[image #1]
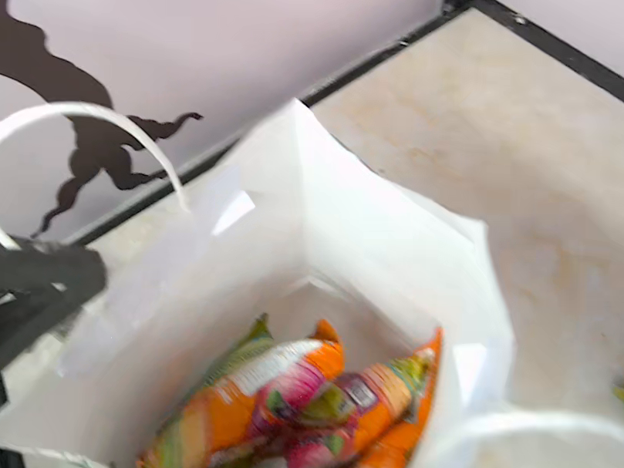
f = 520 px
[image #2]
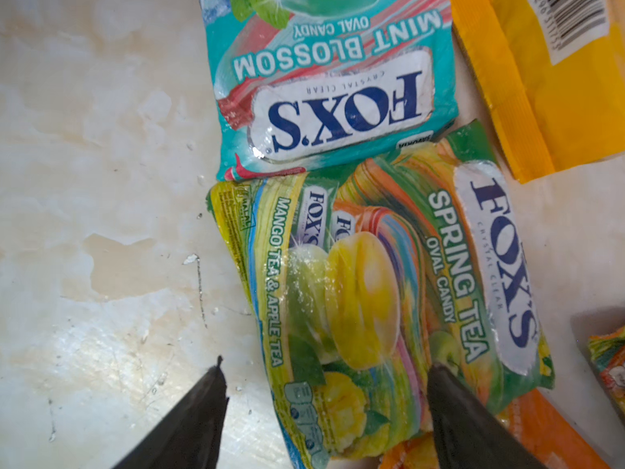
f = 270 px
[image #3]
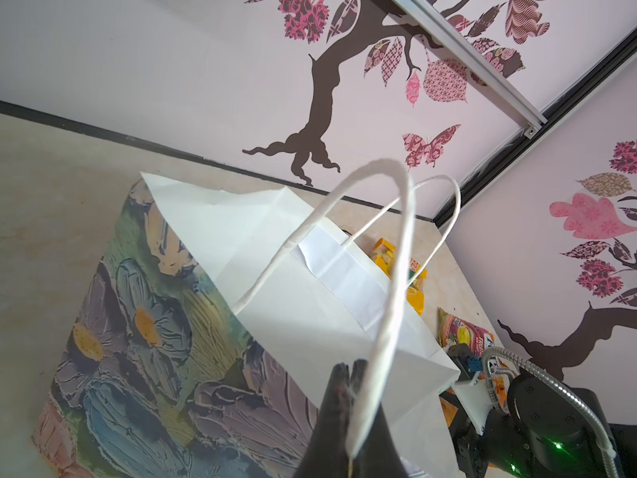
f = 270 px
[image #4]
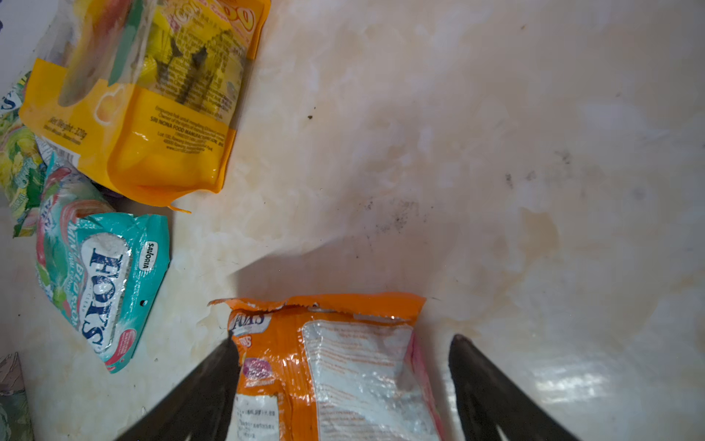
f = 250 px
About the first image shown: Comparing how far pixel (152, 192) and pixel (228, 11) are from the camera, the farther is pixel (152, 192).
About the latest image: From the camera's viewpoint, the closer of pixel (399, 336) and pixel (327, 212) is pixel (399, 336).
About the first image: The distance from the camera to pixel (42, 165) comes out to 552 millimetres.
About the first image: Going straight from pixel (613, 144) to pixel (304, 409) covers 436 millimetres.
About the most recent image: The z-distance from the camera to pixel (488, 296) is 116 millimetres.
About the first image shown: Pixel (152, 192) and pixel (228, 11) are 245 millimetres apart.
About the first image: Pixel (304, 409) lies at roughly 346 millimetres from the camera.
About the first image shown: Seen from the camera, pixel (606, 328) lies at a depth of 485 millimetres.
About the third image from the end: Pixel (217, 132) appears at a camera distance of 149 millimetres.
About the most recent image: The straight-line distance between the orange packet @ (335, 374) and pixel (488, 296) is 82 millimetres.
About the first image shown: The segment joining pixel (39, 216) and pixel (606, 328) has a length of 600 millimetres.
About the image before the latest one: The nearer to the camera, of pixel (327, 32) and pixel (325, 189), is pixel (327, 32).
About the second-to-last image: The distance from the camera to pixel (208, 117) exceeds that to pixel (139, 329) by 373 millimetres.
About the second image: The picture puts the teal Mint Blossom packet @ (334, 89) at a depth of 122 millimetres.
